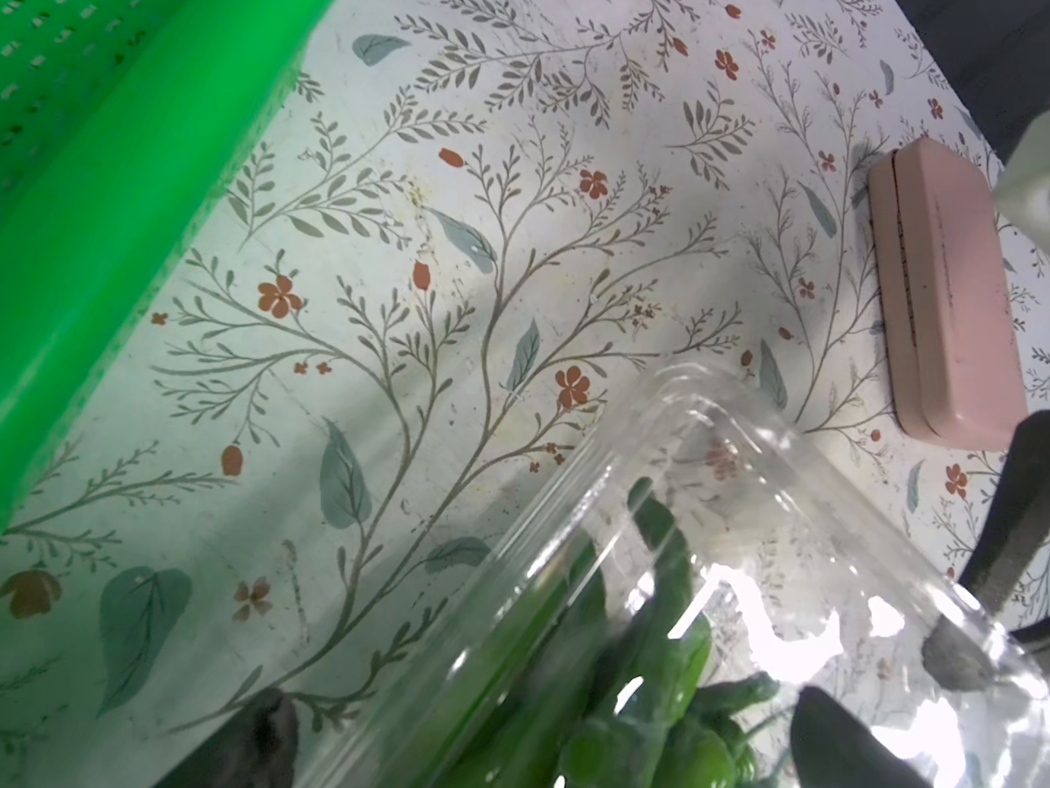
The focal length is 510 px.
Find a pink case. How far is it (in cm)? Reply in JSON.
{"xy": [942, 269], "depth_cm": 26.6}
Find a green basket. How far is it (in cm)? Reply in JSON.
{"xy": [39, 111], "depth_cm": 14.7}
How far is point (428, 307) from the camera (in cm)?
18.4
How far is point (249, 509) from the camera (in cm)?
14.9
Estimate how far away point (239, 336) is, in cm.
15.8
